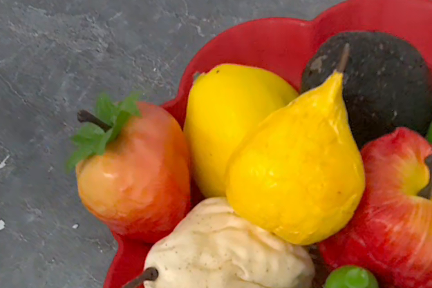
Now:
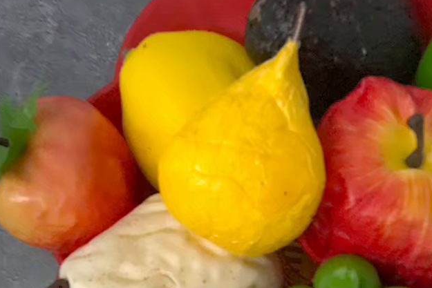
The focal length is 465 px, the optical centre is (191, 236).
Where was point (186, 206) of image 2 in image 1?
[257, 204]
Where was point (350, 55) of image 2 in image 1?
[384, 114]
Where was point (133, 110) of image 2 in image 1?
[200, 123]
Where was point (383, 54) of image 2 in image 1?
[408, 117]
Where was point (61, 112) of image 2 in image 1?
[147, 111]
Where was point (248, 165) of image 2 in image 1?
[318, 170]
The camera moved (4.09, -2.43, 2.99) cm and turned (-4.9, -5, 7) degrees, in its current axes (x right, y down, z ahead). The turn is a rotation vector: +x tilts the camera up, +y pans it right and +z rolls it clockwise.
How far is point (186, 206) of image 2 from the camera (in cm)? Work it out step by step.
Match in image 1: (257, 204)
Lens distortion: small
Without the rotation = (257, 204) rotated by (4.9, 5, -7) degrees = (293, 152)
Disparity in x = 293 − 186 = 107 px
Pixels from centre = 293 − 191 = 102 px
Depth = (focal length × move right − pixels from centre × move ahead) ÷ disparity = (465 × 4.09 − 102 × 2.99) ÷ 107 = (1901.85 − 304.98) ÷ 107 = 1596.87 ÷ 107 = 14.9 cm
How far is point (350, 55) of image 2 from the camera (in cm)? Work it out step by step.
Match in image 1: (384, 114)
Lens distortion: small, but non-square pixels can throw off triangulation
Depth by eye ≈ 17.2 cm
